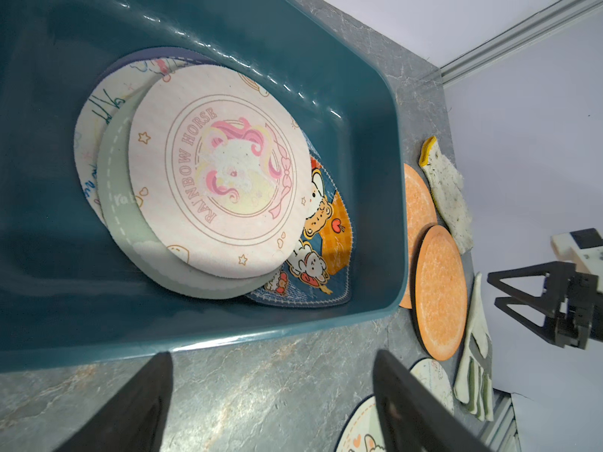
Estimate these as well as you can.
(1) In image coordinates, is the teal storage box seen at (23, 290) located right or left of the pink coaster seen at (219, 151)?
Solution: Left.
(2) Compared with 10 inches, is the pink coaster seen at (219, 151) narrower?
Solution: Yep.
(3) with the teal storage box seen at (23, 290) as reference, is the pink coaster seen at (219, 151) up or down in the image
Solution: Up.
